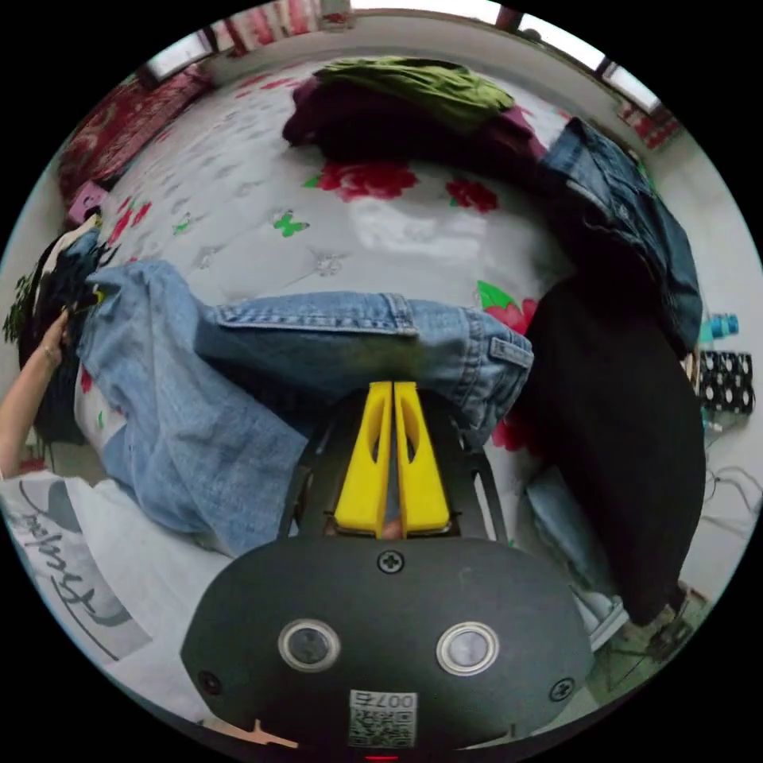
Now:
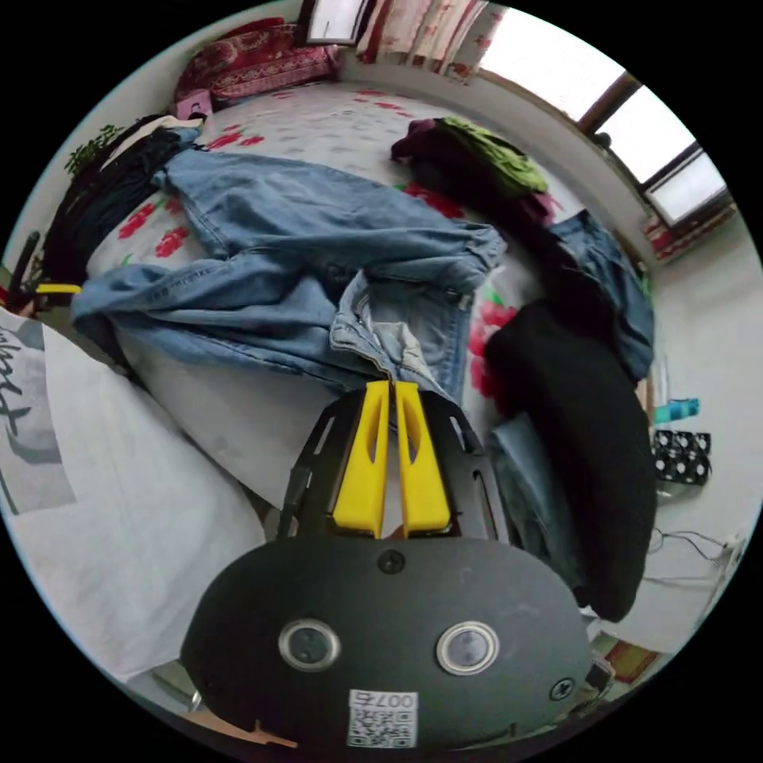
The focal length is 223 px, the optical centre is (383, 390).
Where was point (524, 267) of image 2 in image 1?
[522, 220]
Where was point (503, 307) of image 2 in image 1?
[515, 306]
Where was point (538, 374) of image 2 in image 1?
[578, 435]
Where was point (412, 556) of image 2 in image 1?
on the gripper
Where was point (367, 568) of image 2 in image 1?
on the gripper
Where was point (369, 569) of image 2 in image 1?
on the gripper
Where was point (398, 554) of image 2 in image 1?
on the gripper
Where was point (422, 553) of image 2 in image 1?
on the gripper
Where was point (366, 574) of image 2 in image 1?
on the gripper
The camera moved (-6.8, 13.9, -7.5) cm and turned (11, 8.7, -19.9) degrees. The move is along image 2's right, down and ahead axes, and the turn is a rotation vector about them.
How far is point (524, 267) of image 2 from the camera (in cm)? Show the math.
Match in image 1: (522, 220)
Lens distortion: too large to triangulate
Estimated depth ≈ 36.4 cm
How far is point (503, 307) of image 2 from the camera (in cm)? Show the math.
Match in image 1: (515, 306)
Lens distortion: too large to triangulate
Estimated depth ≈ 32.8 cm
